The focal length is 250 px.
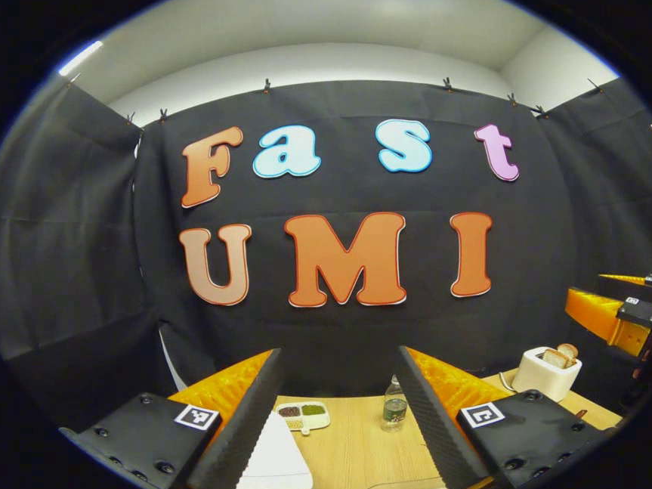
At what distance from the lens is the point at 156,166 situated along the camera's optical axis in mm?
883

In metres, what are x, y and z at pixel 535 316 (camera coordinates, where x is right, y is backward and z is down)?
(0.670, -0.523, 0.252)

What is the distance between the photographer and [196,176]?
84.0 cm

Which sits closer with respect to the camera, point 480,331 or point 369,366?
point 480,331

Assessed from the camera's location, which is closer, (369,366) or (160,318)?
(369,366)

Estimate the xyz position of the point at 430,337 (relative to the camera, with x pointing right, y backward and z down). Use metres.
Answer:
(0.316, -0.634, 0.318)

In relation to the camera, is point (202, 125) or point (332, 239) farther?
point (202, 125)

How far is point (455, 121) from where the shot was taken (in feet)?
2.177

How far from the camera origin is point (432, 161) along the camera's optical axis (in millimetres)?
673

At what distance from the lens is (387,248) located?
0.681 m

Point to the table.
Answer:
[348, 449]

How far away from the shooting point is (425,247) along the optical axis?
0.655 m

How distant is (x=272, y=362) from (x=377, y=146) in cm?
76.0

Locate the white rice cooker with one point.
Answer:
[276, 467]

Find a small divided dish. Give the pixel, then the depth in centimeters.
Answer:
(302,415), 55.8 centimeters

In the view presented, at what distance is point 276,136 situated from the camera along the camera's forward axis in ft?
2.602

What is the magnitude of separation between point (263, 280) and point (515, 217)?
2.790ft

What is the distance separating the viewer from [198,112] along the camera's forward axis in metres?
0.884

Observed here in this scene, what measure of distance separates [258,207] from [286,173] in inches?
6.22

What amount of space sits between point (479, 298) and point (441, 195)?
37.1cm
